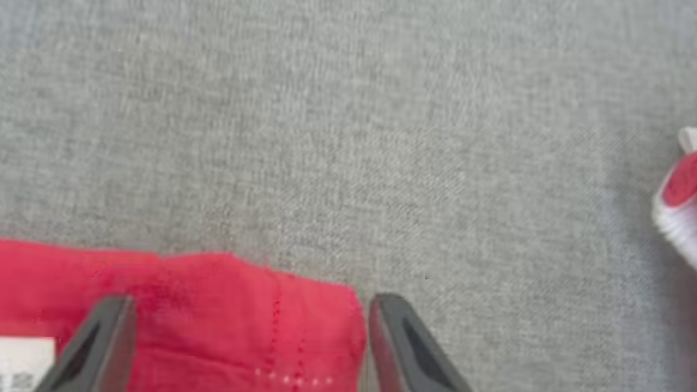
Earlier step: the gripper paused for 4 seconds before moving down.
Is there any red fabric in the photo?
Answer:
Yes, there is red fabric in view.
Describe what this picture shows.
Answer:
Two dark gripper fingers are at the bottom of the view by a piece of red fabric on a grey woven surface, with a red and white item partly visible at the right edge.
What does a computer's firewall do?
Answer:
Filters network traffic
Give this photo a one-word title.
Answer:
Fabric
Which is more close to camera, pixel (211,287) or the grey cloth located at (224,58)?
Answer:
pixel (211,287)
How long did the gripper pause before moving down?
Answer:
4 seconds
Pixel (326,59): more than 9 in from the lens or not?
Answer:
no
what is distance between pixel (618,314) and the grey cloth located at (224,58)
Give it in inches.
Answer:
4.1 in
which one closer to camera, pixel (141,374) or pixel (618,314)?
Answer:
pixel (141,374)
